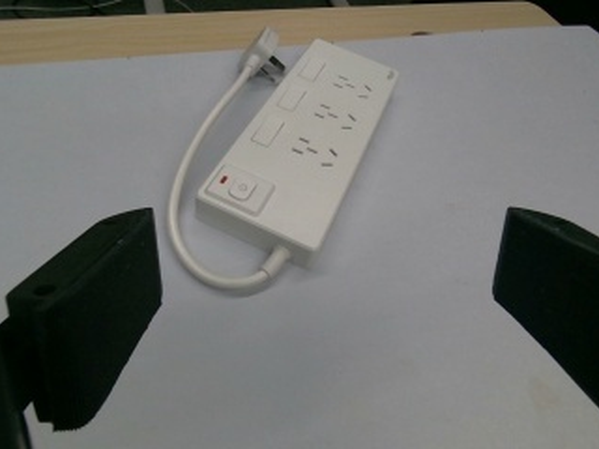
the power strip, width
(a) 19 millimetres
(b) 32 millimetres
(c) 85 millimetres
(d) 52 millimetres
Answer: c
Estimate the camera's range to the plug at (259, 60).
(a) 346 millimetres
(b) 688 millimetres
Answer: a
How far are the power strip at (272, 191) and the plug at (259, 60) from each other?
(a) 702 millimetres
(b) 142 millimetres
(c) 242 millimetres
(d) 413 millimetres
Answer: b
